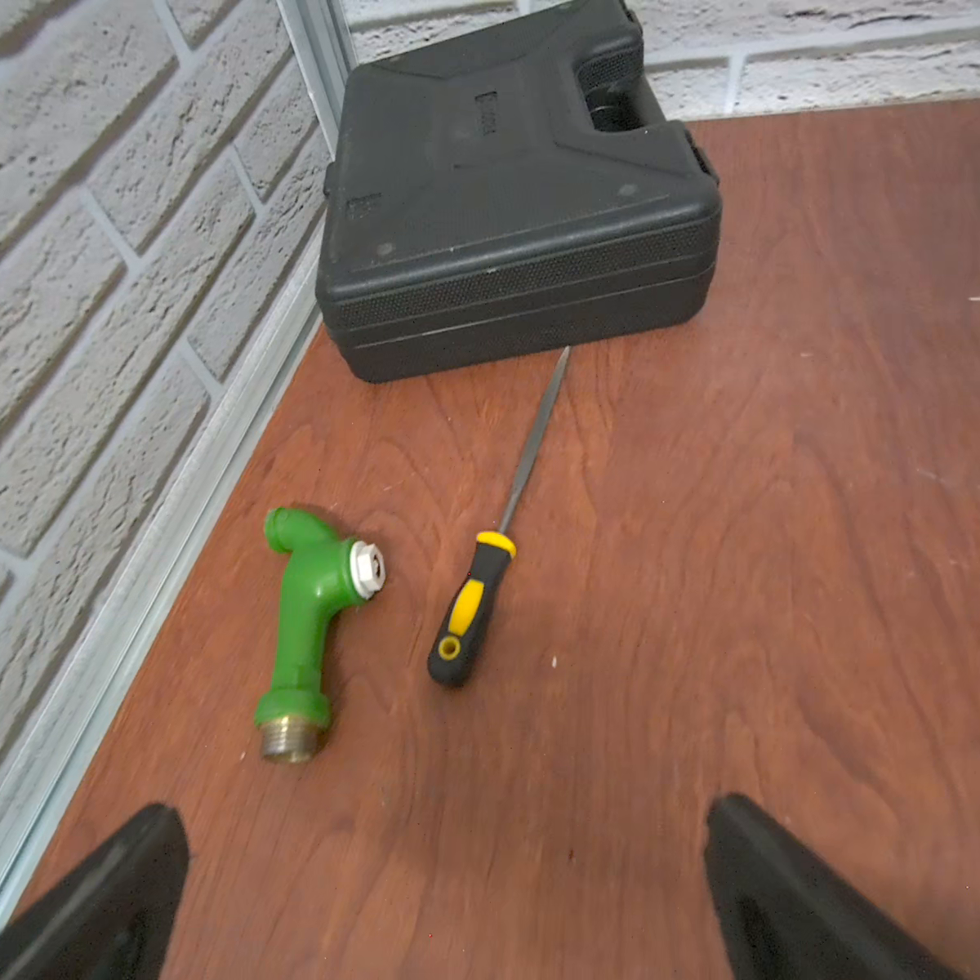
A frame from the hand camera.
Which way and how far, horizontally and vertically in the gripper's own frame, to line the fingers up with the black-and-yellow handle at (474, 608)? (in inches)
0.4 to the right and 1.8 down
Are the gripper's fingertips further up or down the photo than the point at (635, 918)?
up
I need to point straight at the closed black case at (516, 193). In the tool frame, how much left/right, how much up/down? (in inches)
1.2 to the right and 3.7 up
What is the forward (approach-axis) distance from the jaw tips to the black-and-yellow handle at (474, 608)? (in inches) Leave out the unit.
4.5
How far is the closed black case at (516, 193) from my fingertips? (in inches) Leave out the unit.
9.9
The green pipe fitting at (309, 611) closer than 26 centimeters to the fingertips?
yes
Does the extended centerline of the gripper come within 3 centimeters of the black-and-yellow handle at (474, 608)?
no
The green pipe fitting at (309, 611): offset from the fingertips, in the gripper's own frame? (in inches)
2.3 to the left, 2.0 down and 4.8 forward
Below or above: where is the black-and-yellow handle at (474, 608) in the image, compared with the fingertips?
above
